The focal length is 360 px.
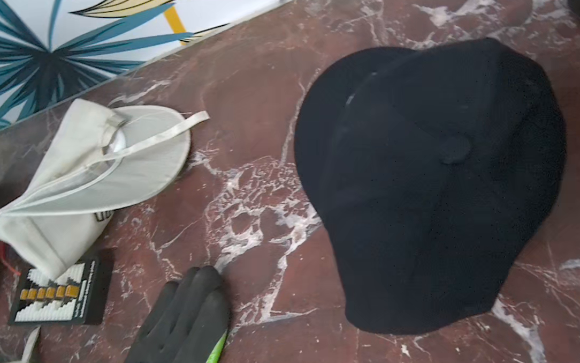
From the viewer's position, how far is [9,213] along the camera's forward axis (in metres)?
0.379

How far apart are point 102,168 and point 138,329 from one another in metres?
0.176

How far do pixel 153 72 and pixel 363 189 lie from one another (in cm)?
44.4

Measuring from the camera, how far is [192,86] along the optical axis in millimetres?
489

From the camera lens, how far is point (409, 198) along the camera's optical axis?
0.169 meters

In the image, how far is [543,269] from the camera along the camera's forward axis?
0.214m

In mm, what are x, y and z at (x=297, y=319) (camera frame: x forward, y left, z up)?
(296, -8, -109)

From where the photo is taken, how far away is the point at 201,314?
12.86 inches

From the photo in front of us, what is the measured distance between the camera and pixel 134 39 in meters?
0.571

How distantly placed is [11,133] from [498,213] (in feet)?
2.643

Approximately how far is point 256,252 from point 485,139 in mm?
236

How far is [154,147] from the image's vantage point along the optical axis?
45.0 cm

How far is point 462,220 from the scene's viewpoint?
15.4 centimetres

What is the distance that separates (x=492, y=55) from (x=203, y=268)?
10.99 inches

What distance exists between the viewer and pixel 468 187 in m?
0.155

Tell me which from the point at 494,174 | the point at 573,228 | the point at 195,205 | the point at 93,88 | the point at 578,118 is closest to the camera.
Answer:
the point at 494,174

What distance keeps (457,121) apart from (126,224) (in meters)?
0.402

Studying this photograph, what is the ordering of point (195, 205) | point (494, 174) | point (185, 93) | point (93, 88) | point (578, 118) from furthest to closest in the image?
point (93, 88) → point (185, 93) → point (195, 205) → point (578, 118) → point (494, 174)

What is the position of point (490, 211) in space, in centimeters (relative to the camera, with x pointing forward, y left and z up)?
(14.9, -9.0, -1.3)

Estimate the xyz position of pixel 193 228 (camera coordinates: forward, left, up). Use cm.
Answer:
(39.8, 9.8, -4.8)

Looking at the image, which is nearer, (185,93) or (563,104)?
(563,104)

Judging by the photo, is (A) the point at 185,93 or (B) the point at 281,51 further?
(A) the point at 185,93

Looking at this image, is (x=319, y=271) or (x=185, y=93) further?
(x=185, y=93)
